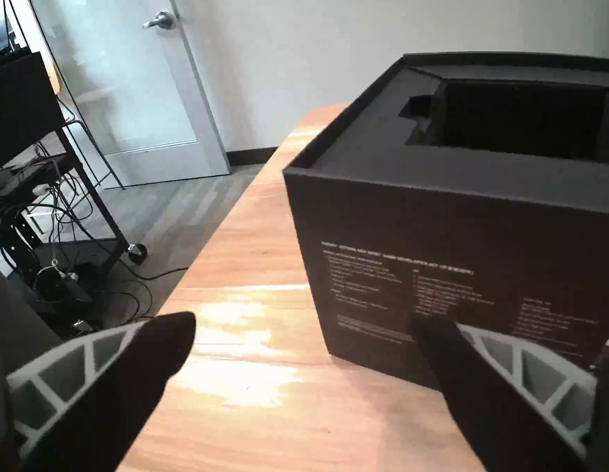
Pixel (176, 200) sits 2.12 metres from the camera.
distance from the black box at (487, 226) to pixel (176, 200) is roughly 2.20 metres
In camera coordinates, the black box at (487, 226) has a depth of 0.12 metres.
Pixel (373, 72) sits deeper in the scene than pixel (499, 458), by 1.70 metres.
The distance between the camera and pixel (142, 302) comes out to 1.42 metres.
Between pixel (423, 221) and pixel (546, 66), the object deeper in the scene is pixel (546, 66).
Judging by eye, pixel (444, 316) is 0.16 metres from the camera.
The Euclidean distance from pixel (423, 221) to pixel (499, 458) measures 0.09 metres.
